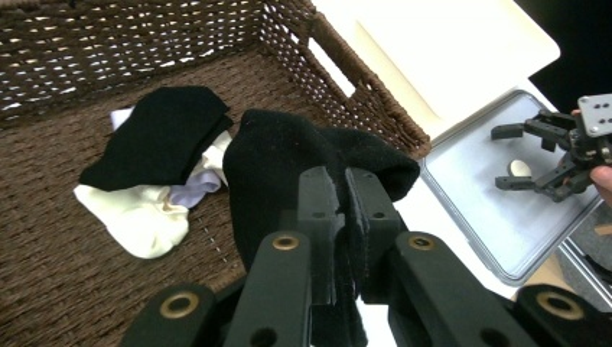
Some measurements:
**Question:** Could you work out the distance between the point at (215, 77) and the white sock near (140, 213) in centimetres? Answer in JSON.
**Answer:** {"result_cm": 18.7}

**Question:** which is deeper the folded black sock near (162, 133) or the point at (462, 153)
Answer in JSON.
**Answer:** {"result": "point at (462, 153)"}

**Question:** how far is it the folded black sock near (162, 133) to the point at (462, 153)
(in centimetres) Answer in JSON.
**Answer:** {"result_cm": 38.3}

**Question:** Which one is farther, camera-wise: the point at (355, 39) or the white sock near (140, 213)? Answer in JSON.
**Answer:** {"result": "point at (355, 39)"}

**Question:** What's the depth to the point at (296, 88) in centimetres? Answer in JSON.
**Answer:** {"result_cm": 40.7}

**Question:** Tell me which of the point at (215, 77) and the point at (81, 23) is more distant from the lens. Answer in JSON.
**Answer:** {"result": "point at (215, 77)"}

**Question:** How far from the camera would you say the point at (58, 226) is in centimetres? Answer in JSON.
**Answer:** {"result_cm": 28.2}

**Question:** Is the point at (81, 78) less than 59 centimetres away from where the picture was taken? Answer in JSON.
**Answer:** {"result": true}

